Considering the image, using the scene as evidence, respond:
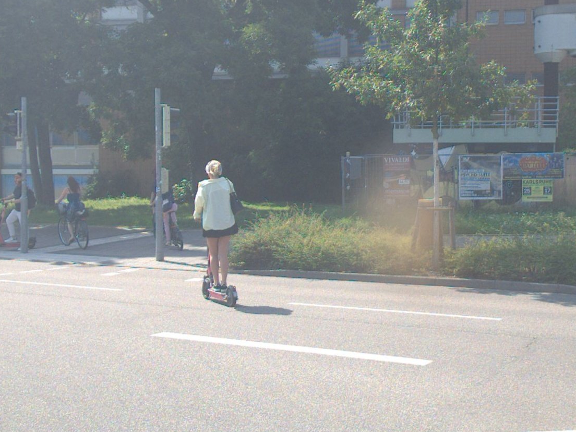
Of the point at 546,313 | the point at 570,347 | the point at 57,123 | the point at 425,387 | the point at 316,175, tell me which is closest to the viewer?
the point at 425,387

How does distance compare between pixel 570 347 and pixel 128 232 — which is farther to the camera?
pixel 128 232

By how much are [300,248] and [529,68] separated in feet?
127

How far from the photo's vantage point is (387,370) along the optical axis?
24.2 ft

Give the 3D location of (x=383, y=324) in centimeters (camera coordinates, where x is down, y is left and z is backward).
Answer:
(122, -113, -994)

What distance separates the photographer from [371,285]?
1404 cm

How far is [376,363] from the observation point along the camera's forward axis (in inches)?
297

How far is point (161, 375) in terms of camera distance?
7133 mm

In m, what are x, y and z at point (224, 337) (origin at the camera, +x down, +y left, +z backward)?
(1.23, 0.68, -9.02)

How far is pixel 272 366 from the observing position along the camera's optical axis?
7541 mm

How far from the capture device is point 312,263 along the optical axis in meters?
15.3

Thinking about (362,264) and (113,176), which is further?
(113,176)

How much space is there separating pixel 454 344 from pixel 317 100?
1907 cm

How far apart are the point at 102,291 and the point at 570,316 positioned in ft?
23.1

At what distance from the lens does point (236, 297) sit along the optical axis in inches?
451

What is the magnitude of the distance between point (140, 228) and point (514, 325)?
677 inches

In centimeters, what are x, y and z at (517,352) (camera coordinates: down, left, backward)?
(128, -225, -824)

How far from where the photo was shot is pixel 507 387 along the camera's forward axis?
260 inches

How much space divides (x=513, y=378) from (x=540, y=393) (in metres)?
0.45

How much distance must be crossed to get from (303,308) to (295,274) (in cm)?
411

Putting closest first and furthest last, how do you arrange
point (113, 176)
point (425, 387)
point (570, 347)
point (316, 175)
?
point (425, 387) → point (570, 347) → point (316, 175) → point (113, 176)

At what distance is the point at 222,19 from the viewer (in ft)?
91.0
